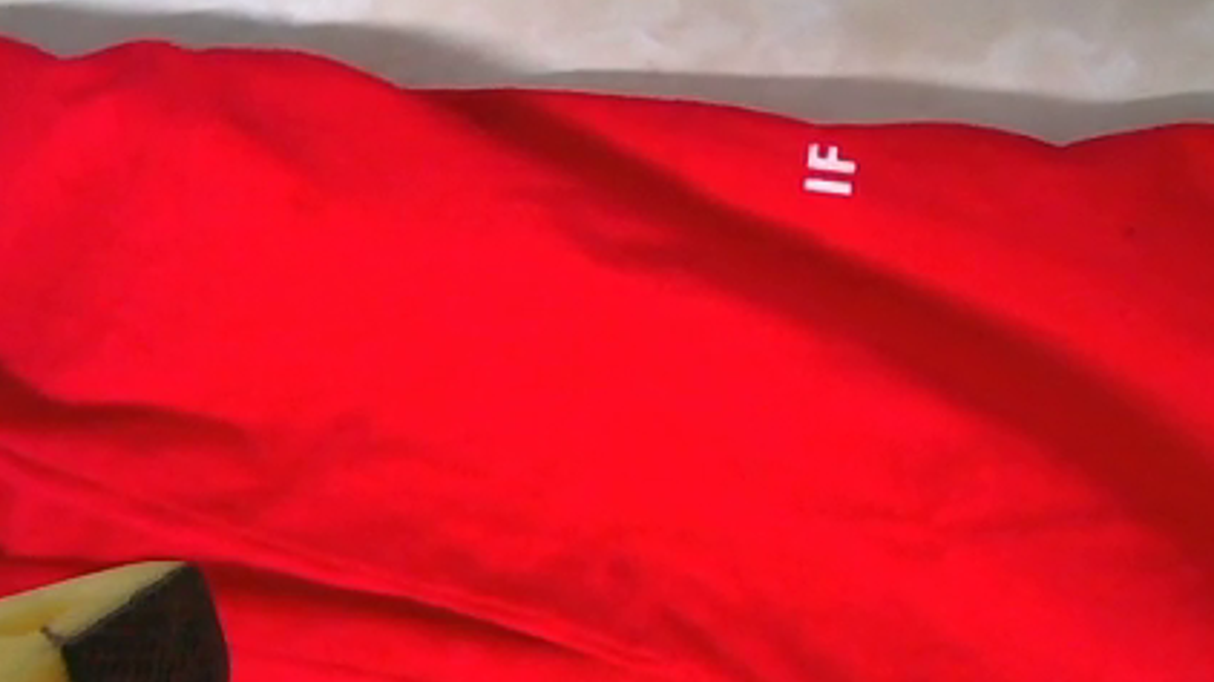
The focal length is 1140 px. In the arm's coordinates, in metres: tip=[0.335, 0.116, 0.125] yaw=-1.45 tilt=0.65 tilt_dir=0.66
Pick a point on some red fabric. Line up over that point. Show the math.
Red fabric: pixel (657, 505)
Spot straight below the gripper: (995, 459)
Gap right in the image ≈ -0.065 m
Gap up in the image ≈ -0.012 m
Image right, in the arm's axes = (cos(yaw), sin(yaw)) = (cos(-1.45), sin(-1.45)) = (0.121, -0.993)
Image up, in the arm's axes = (-sin(yaw), cos(yaw)) = (0.993, 0.121)
Move = gap right × image right + gap up × image up = -0.065 × (0.121, -0.993) + (-0.012) × (0.993, 0.121) = (-0.020, 0.063) m
Goal = tip + move = (0.335, 0.116) + (-0.020, 0.063) = (0.315, 0.179) m
Distance to move = √((-0.020)² + 0.063²) = 0.066 m
Lined up before moving (within 0.02 m)? 0.066 ≥ 0.02, so no
